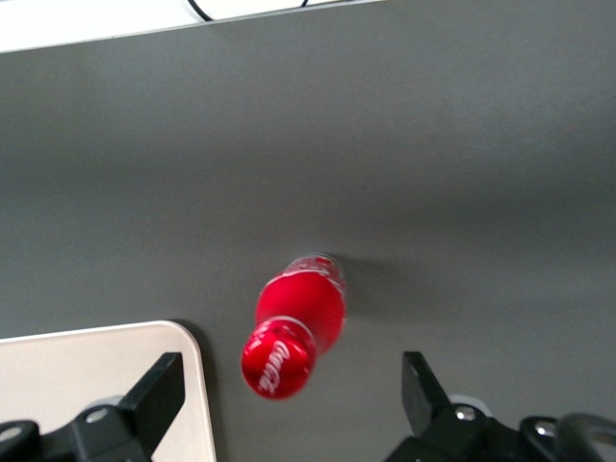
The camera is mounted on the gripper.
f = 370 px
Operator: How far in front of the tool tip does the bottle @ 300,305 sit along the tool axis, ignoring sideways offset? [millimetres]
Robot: Along the tool axis, the bottle @ 300,305 sits beyond the tool tip by 13 millimetres.
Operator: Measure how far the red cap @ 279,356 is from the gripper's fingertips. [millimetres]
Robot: Distance from the claw tips to the red cap @ 279,356 is estimated at 25 millimetres.
